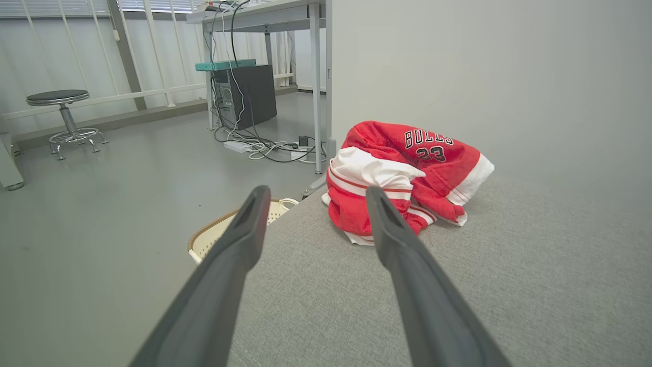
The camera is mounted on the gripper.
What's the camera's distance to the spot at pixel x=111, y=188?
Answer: around 1259 mm
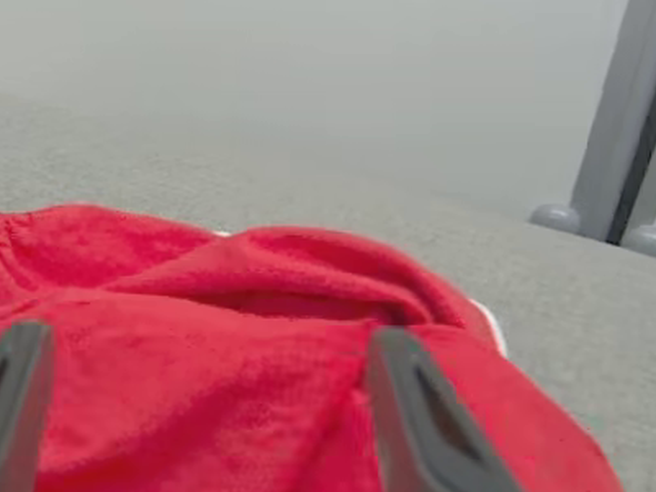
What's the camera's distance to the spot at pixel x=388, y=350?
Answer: around 103 mm
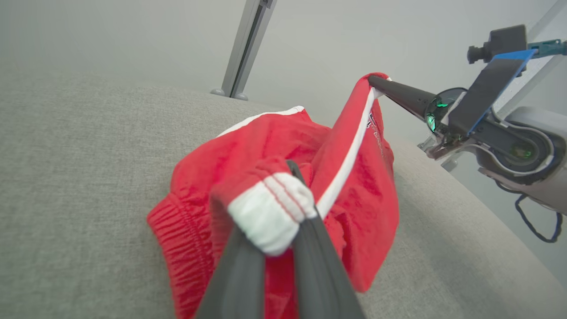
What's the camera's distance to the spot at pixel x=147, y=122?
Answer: around 201 mm
